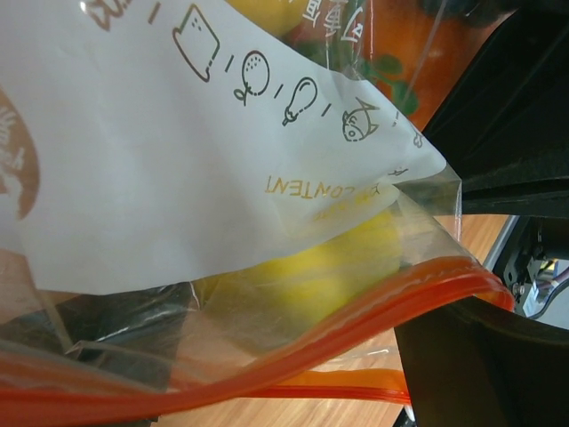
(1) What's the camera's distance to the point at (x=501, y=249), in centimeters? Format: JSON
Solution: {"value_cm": 35}
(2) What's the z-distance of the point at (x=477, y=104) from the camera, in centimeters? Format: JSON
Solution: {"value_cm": 12}
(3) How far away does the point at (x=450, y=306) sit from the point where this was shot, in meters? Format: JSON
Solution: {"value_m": 0.09}
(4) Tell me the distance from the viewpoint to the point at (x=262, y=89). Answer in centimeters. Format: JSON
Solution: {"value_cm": 8}
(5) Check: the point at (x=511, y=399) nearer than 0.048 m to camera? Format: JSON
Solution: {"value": false}
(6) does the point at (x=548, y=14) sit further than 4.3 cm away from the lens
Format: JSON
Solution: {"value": true}
